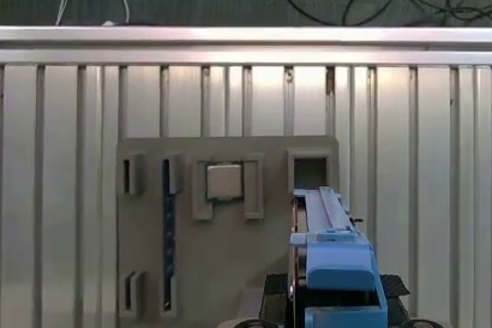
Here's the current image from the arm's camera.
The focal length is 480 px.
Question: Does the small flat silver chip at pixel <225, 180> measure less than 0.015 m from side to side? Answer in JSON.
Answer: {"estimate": false}

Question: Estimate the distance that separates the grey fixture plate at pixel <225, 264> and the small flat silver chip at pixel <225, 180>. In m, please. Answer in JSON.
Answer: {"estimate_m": 0.080}

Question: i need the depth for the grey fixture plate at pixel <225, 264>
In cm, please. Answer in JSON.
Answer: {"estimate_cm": 44.4}

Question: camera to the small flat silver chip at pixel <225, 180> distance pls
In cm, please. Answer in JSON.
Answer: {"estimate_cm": 43.9}

